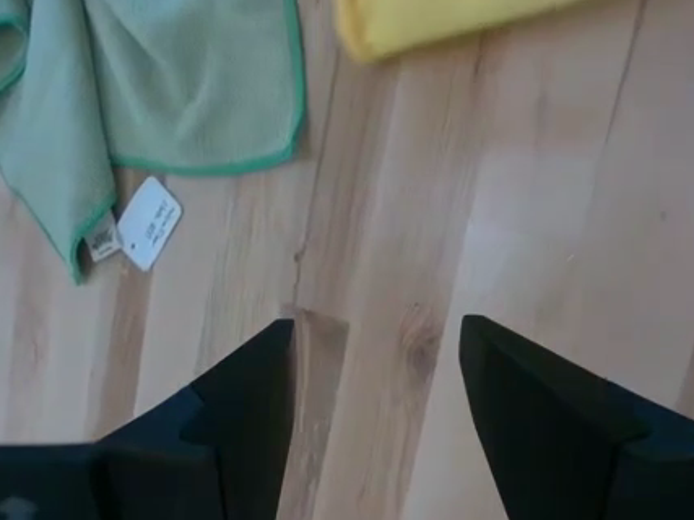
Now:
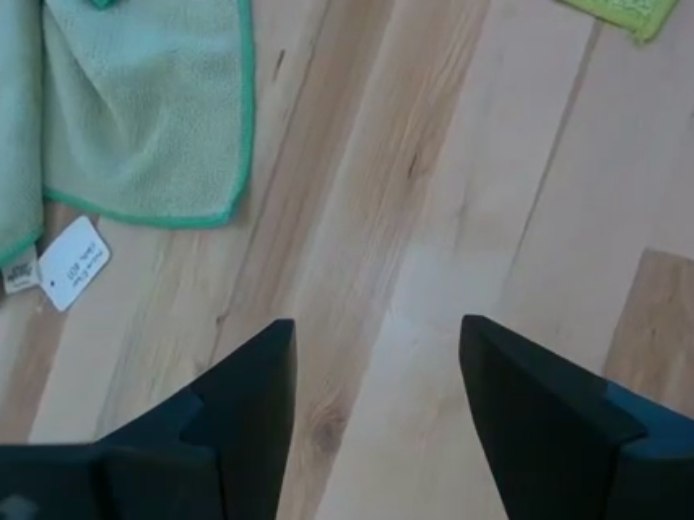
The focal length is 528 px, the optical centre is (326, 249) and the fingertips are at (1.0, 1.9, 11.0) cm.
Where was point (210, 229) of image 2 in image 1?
[274, 167]
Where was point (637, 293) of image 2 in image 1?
out of view
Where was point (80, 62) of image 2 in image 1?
[123, 23]
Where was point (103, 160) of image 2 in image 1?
[160, 117]
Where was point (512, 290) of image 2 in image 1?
[607, 178]
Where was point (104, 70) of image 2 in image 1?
[147, 26]
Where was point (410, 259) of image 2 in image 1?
[488, 163]
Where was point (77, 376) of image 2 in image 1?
[170, 331]
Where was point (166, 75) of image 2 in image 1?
[207, 19]
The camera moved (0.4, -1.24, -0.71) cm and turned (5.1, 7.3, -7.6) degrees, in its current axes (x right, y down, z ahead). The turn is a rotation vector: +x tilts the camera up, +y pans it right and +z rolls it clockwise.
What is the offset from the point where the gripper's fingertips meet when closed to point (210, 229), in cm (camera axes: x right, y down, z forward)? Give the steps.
Match in image 1: (274, 167)
Lens distortion: small
Without the rotation = (274, 167) rotated by (-5.1, -7.3, 7.6) degrees = (214, 203)
Disparity in y = 203 - 229 = -26 px
Pixels from centre = 203 - 249 = -46 px
Depth = (focal length × move down - pixels from centre × move ahead) / disparity = (528 × (-1.24) - (-46) × (-0.71)) / (-26) = (-654.72 - 32.66) / (-26) = -687.38 / (-26) = 26.4 cm
Right of the camera = (x - centre x) × depth / focal length = (210 - 326) × 26.4 / 528 = -5.8 cm
Down from the camera = (y - centre y) × depth / focal length = (229 - 249) × 26.4 / 528 = -1.0 cm
Offset = (right, down, depth) - fingertips = (-5.8, -1.0, 26.4) - (1.0, 1.9, 11.0) = (-6.8, -2.9, 15.4) cm
Is that point where the fingertips would close? no
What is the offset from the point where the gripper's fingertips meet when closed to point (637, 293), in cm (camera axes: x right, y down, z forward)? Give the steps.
Match in image 1: out of view, so can't triangulate
Estimated depth ≈ 19.8 cm
Right of the camera = (x - centre x) × depth / focal length = (637 - 326) × 19.8 / 528 = 11.7 cm
Down from the camera = (y - centre y) × depth / focal length = (293 - 249) × 19.8 / 528 = 1.7 cm
Offset = (right, down, depth) - fingertips = (11.7, 1.7, 19.8) - (1.0, 1.9, 11.0) = (10.7, -0.2, 8.8) cm
Is that point where the fingertips would close? no
